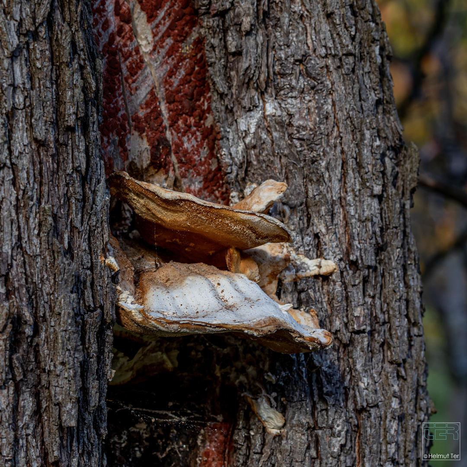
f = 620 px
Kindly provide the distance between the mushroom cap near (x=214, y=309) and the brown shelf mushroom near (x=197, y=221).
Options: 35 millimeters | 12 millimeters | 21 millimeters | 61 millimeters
61 millimeters

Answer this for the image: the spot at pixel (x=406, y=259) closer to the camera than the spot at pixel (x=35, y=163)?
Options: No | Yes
No

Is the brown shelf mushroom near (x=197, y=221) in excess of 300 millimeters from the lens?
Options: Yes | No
Yes

